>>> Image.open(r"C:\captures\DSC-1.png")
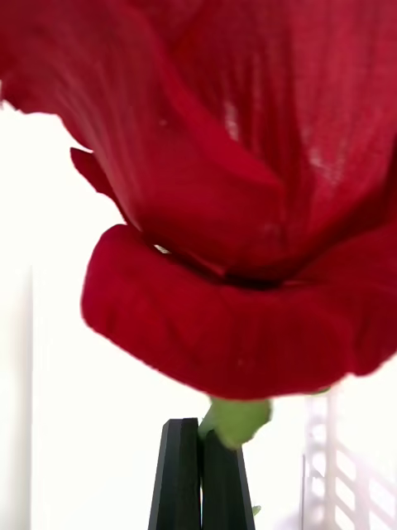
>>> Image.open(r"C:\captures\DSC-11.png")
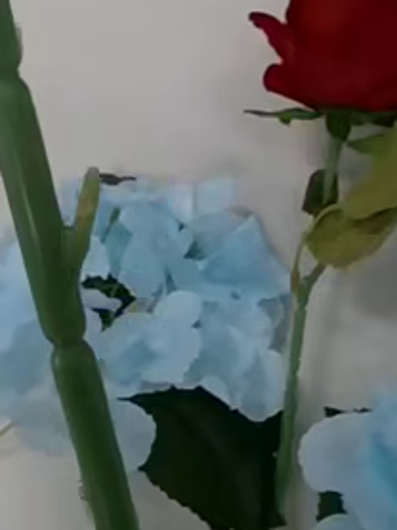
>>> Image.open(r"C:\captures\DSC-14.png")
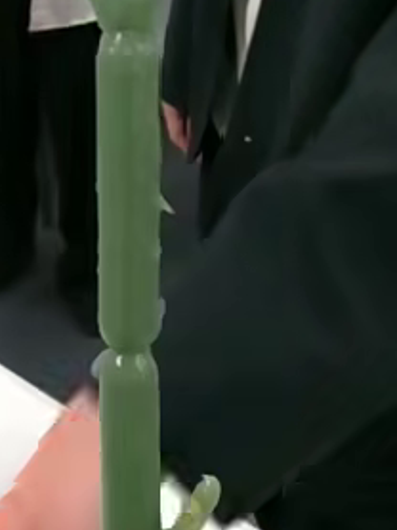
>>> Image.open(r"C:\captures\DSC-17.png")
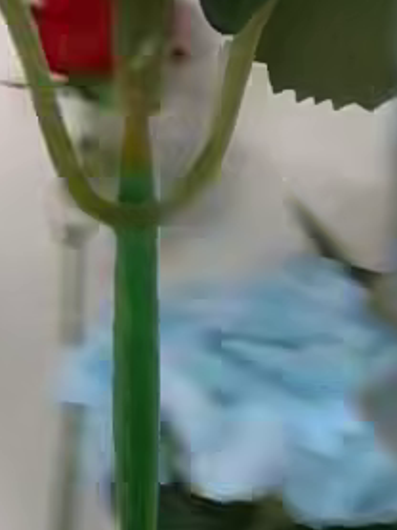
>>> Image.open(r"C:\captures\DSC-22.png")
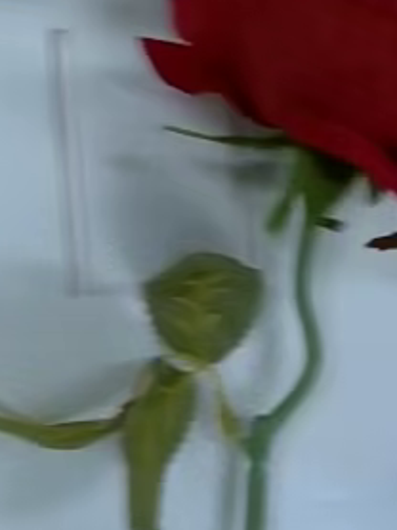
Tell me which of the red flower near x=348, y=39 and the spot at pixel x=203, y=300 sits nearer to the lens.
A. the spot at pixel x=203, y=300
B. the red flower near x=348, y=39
B. the red flower near x=348, y=39
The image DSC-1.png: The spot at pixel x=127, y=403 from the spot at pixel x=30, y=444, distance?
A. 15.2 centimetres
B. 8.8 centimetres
B. 8.8 centimetres
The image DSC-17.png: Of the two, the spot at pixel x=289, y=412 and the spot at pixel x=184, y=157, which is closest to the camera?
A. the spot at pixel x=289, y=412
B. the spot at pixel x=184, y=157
A. the spot at pixel x=289, y=412
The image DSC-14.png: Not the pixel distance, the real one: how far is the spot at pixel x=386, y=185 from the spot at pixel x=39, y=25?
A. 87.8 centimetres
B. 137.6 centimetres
B. 137.6 centimetres
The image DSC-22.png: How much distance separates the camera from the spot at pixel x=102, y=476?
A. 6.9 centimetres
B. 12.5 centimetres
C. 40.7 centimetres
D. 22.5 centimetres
D. 22.5 centimetres
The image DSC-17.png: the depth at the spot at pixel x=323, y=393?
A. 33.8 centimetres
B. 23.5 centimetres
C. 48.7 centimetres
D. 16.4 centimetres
B. 23.5 centimetres
